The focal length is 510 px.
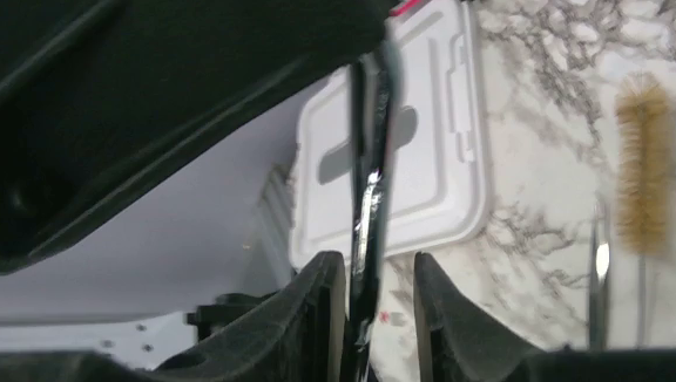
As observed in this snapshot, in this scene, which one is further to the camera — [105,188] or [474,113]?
[474,113]

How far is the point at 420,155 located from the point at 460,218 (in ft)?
0.243

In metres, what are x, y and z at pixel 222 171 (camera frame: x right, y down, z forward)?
(-0.156, -0.026, 0.721)

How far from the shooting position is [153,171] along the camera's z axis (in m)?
0.087

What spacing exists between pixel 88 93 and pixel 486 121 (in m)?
0.338

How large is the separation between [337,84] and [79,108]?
50.4cm

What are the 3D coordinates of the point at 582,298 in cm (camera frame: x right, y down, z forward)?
(14.9, 6.5, 29.3)

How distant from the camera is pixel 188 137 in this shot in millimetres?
85

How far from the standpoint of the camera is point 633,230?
0.884 ft

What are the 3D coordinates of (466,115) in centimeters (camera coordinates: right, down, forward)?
(10.0, -5.9, 38.7)

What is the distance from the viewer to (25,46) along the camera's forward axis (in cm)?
8.3

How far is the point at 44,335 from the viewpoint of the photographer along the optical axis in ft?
1.372

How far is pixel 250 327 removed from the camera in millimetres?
91

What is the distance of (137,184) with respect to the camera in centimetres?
8.9

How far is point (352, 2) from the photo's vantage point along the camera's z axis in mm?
69

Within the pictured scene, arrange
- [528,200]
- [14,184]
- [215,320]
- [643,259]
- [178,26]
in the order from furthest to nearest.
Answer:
[215,320] → [528,200] → [643,259] → [14,184] → [178,26]

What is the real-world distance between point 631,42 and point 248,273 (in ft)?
2.011

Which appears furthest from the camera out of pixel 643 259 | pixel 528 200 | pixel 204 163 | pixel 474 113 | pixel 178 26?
pixel 204 163

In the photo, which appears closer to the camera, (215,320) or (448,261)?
(448,261)

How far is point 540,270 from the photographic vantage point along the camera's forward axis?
324 millimetres

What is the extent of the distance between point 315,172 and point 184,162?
0.494 m

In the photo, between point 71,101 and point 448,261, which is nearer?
point 71,101

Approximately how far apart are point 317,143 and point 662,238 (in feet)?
1.302
